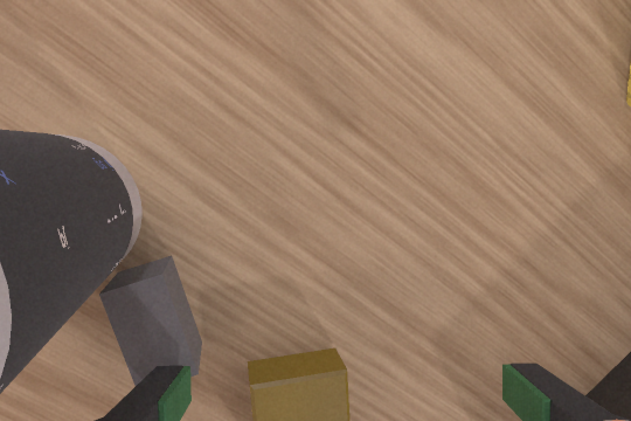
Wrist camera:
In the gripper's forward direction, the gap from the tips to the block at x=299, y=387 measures 1.6 cm.
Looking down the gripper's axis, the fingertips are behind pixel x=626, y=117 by 5.3 cm.
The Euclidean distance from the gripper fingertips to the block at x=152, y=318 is 6.3 cm.
